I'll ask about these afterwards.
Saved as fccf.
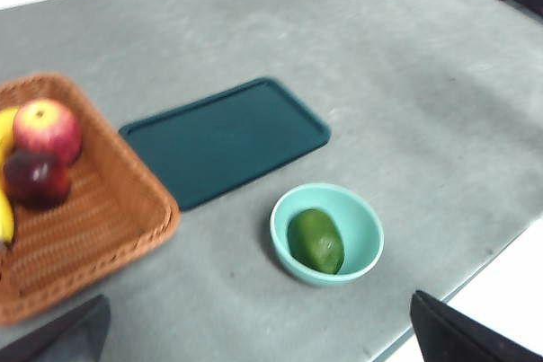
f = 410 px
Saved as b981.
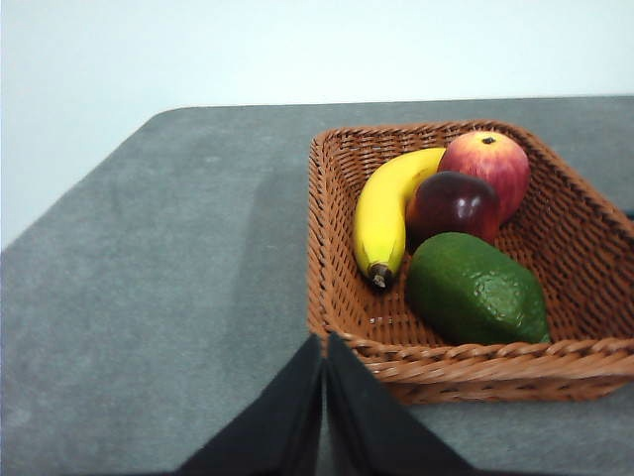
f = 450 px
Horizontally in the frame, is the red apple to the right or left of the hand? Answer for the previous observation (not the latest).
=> Left.
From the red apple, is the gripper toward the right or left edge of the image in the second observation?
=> Left.
